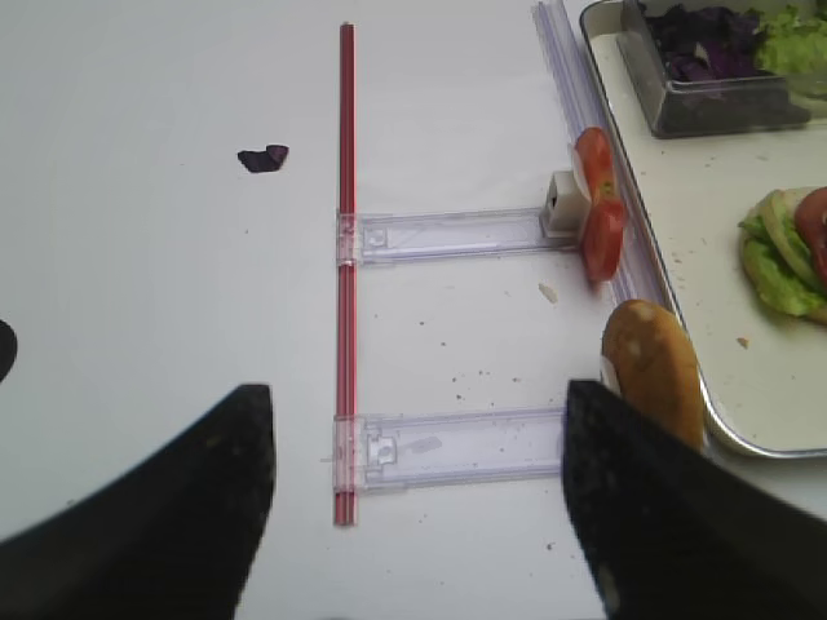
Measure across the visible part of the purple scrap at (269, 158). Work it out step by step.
True size ≈ 3.0 cm
Endpoints: (241, 161), (287, 157)
Size in pixels = sqrt((287 - 241)^2 + (161 - 157)^2) = 46 px
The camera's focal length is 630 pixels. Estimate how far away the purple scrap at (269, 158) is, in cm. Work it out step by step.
Depth = focal length * true size / size in pixels = 630 * 3.0 / 46 = 41.1 cm
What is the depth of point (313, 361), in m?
0.339
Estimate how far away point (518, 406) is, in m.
0.326
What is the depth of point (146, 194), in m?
0.399
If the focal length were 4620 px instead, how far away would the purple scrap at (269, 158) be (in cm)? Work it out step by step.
Depth = focal length * true size / size in pixels = 4620 * 3.0 / 46 = 301.3 cm
